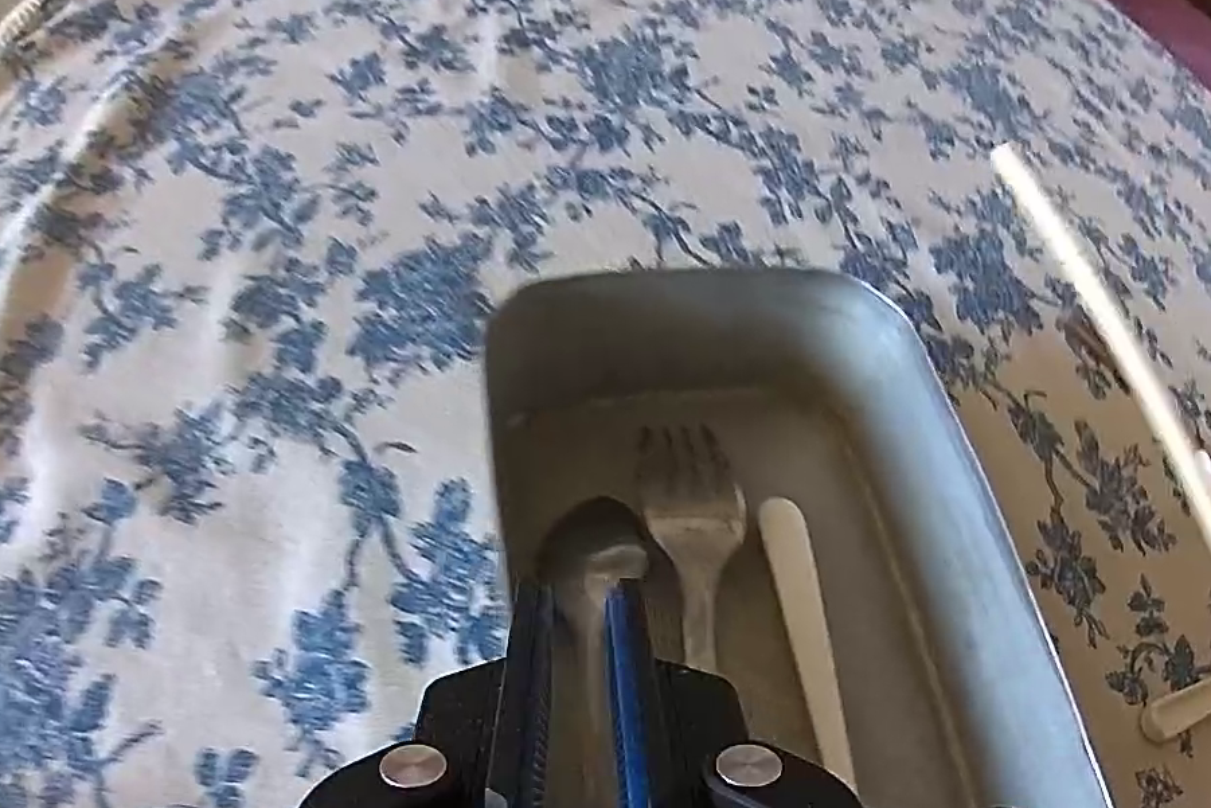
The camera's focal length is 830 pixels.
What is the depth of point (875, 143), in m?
0.385
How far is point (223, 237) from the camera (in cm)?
30.7
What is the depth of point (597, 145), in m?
0.360
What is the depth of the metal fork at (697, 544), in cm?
22.0
